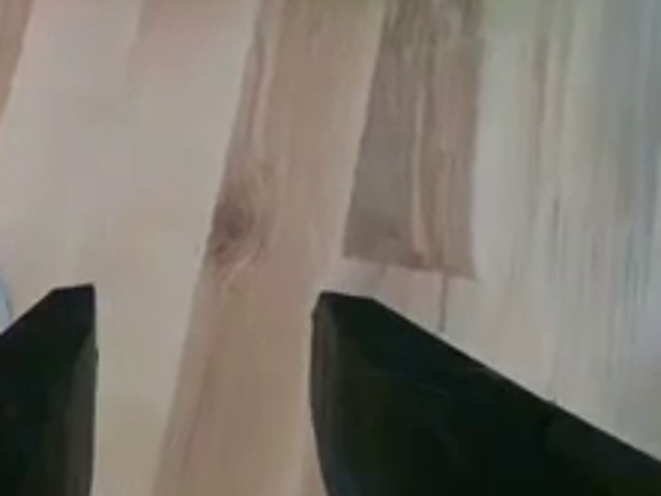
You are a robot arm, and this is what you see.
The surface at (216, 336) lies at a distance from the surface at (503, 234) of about 0.095 meters.
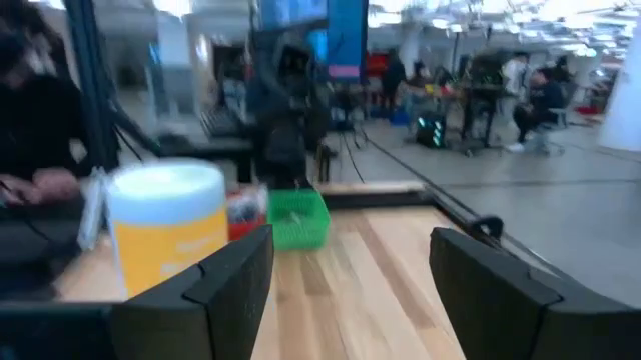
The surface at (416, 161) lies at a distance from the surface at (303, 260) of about 4.066 meters.
